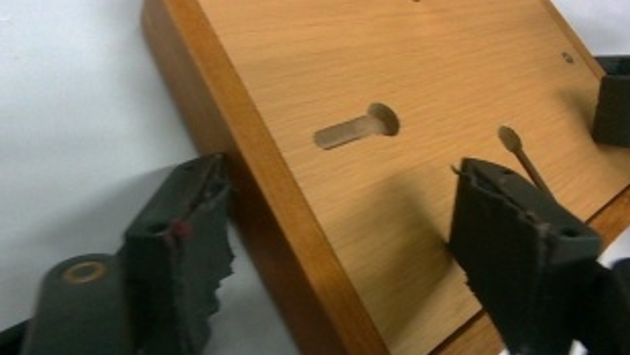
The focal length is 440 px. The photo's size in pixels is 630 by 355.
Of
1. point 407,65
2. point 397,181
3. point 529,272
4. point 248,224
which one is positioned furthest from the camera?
point 407,65

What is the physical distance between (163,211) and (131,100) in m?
0.06

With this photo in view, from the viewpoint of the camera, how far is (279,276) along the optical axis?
0.10 metres

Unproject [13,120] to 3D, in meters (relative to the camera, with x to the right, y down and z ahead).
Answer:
(-0.068, -0.013, 0.097)

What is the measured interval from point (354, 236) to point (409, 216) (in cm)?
1.4

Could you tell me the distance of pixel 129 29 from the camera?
0.396 feet

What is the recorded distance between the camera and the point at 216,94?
9.9cm

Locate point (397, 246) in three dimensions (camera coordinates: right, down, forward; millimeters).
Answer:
(19, 16, 105)

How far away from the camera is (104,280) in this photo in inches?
2.37

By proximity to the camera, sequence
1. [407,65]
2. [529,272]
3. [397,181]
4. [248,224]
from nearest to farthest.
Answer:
[529,272], [248,224], [397,181], [407,65]

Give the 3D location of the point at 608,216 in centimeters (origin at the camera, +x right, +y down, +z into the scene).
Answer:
(9.4, 1.2, 14.3)

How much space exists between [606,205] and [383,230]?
0.307 feet

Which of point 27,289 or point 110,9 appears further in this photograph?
point 110,9

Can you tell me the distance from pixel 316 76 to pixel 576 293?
7.6cm

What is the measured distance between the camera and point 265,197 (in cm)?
9.3

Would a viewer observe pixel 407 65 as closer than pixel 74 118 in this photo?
No

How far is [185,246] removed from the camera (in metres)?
0.07

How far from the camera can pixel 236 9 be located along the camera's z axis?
0.370 feet

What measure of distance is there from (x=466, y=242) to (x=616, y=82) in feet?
0.37

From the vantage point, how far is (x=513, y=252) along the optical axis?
76 mm

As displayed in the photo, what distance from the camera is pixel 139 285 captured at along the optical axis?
0.211ft

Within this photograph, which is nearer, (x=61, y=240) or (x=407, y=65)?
(x=61, y=240)

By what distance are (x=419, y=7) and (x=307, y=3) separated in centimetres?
4.5
